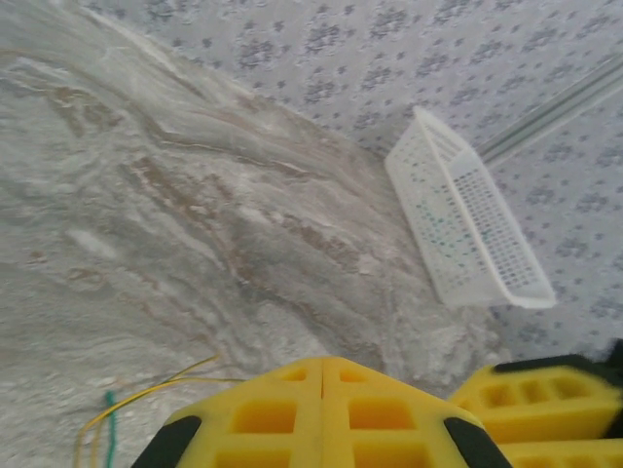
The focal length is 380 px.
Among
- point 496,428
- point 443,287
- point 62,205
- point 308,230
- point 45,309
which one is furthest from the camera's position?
point 443,287

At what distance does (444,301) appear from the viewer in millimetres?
567

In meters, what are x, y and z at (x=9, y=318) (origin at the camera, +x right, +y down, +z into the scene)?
(-0.165, 0.045, 0.203)

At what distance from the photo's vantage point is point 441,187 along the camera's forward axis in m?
0.559

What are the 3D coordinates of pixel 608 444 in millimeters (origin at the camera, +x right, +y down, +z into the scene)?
(84, 60, 109)

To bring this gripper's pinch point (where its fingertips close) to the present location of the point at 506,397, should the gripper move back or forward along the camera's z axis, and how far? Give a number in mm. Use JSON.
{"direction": "forward", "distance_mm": 41}

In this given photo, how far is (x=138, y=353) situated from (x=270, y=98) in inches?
16.10

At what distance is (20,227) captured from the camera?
0.229 m

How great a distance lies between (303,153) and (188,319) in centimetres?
29.5

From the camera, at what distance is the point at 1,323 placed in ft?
0.657

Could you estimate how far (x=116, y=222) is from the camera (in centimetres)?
27.3

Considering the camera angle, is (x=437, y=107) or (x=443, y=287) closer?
(x=443, y=287)

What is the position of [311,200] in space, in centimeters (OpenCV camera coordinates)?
(-0.5, -4.2, 46.7)

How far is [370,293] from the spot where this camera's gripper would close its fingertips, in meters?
0.371

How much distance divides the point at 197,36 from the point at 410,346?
1.448 feet

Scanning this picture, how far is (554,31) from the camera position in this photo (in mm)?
570

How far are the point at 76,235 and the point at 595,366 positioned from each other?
0.288 meters

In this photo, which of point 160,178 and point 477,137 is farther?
point 477,137

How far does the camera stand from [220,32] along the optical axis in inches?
17.31

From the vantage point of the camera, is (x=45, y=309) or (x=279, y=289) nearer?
(x=45, y=309)

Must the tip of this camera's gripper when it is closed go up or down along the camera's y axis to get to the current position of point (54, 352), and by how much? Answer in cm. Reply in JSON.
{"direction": "down", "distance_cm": 3.0}

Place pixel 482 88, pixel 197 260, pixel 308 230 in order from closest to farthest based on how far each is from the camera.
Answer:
pixel 197 260
pixel 308 230
pixel 482 88

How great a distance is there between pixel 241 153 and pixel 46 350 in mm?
265

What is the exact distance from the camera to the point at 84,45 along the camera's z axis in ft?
1.093

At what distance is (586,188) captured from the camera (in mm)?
690

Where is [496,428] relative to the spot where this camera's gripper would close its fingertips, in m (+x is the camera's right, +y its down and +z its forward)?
(0.058, 0.028, 0.030)

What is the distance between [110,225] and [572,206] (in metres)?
0.758
